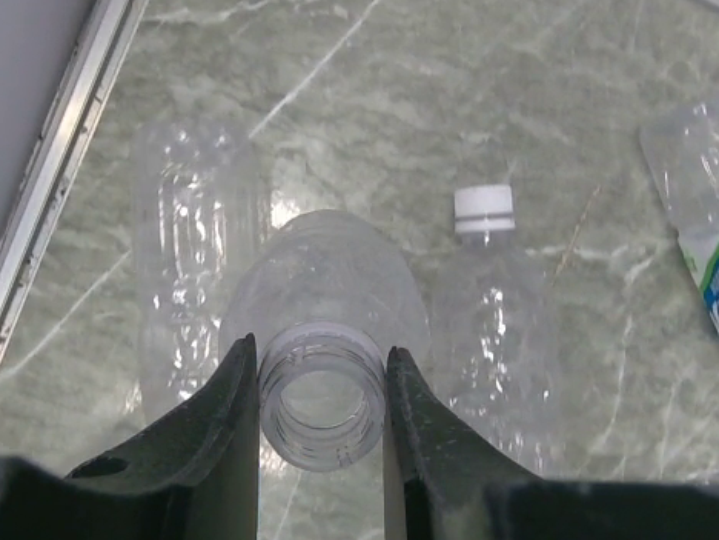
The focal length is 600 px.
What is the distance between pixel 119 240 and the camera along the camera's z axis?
0.347 m

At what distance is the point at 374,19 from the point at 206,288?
181 millimetres

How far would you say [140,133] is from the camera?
34.5cm

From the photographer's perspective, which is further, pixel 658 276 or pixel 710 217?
pixel 658 276

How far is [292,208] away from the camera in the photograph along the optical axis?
348 mm

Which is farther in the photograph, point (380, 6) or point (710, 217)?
point (380, 6)

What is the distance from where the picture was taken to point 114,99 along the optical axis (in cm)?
34.4

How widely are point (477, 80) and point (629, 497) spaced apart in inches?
13.47

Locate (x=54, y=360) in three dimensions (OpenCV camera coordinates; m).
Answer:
(-0.179, 0.053, 0.348)

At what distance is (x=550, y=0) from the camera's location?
34.8 centimetres

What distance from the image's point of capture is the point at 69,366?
0.348m

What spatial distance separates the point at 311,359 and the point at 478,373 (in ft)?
0.638

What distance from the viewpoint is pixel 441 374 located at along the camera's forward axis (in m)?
0.336

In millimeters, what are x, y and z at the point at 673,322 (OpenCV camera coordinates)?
(187, 31, 356)

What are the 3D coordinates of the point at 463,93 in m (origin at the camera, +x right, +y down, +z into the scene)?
(0.060, -0.101, 0.348)

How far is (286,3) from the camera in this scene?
13.56 inches

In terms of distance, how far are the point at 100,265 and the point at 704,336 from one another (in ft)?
1.177

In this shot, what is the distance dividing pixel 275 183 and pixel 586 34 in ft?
0.651

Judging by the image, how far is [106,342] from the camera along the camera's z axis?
1.143 ft

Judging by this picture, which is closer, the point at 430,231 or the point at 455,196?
the point at 455,196

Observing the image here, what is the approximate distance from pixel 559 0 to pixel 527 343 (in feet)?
0.653
